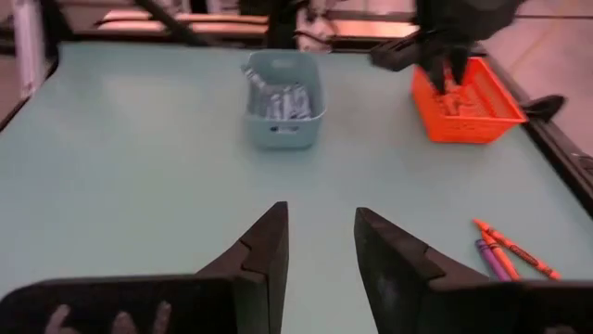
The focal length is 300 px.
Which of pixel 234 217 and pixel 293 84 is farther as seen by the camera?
pixel 293 84

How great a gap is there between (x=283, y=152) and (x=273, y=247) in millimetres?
326

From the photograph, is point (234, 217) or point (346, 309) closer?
point (346, 309)

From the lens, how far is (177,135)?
0.400 metres

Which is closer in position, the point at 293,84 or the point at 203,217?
the point at 203,217

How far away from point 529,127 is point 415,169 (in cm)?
20.4

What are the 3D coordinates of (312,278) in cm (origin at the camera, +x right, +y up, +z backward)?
(1.3, -10.7, -29.0)

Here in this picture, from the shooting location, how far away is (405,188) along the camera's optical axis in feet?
1.205

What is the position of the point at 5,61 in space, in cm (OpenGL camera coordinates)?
(-47.3, 17.1, -47.6)

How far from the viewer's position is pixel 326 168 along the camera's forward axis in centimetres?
38.2

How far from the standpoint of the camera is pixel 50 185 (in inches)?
13.40

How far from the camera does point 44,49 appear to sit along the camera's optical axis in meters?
0.448

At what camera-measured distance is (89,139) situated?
386 millimetres

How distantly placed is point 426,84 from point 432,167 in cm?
12.6

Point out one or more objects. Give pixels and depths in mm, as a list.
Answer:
- teal tray (282, 97): 432 mm

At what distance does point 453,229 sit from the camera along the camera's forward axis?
33.4cm

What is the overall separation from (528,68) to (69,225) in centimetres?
275.6

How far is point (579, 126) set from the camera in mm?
1723
